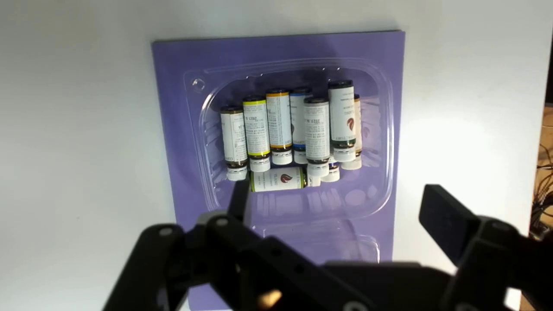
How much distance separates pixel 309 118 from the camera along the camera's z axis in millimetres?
303

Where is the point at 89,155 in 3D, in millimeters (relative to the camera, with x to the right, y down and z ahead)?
(-211, -2, 354)

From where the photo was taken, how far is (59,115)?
342mm

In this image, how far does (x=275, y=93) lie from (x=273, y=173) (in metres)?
0.085

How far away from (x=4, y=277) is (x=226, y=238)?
1.479 feet

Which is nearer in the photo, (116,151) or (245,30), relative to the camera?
(245,30)

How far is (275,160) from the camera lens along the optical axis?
335 millimetres

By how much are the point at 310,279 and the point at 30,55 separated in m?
0.383

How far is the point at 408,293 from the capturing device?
0.085 meters

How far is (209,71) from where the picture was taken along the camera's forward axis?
331 millimetres

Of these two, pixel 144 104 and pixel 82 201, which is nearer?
pixel 144 104

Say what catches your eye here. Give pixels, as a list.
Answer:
- clear bowl (371, 190)

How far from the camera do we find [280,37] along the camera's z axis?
0.324m

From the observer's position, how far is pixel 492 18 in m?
0.324

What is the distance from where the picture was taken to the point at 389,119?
34.3 cm

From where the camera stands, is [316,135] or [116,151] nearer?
[316,135]

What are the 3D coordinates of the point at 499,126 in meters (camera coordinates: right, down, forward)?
(0.247, -0.034, 0.354)

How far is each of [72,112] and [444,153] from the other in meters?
0.413
